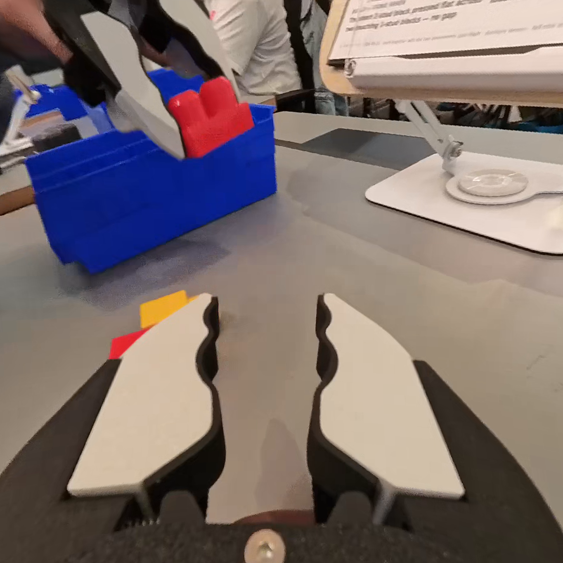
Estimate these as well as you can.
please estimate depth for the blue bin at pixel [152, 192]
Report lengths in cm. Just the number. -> 38
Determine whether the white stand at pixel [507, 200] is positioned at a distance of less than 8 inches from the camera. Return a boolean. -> False
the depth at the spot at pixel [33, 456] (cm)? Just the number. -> 6
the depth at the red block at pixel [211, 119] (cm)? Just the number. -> 27
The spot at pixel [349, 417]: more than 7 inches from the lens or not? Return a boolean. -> False
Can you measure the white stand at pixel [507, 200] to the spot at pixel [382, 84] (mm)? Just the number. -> 164
